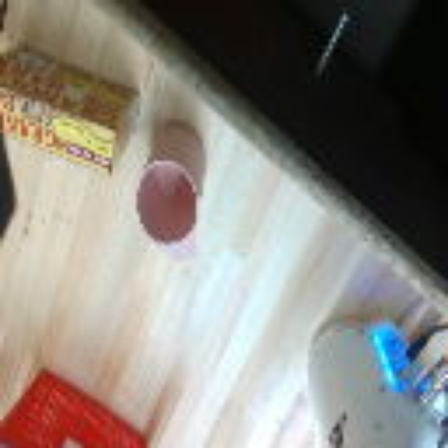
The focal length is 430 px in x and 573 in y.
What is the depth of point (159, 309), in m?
0.68
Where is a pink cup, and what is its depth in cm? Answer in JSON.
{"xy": [169, 190], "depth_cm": 59.0}
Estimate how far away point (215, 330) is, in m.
0.68
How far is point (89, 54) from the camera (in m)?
0.55
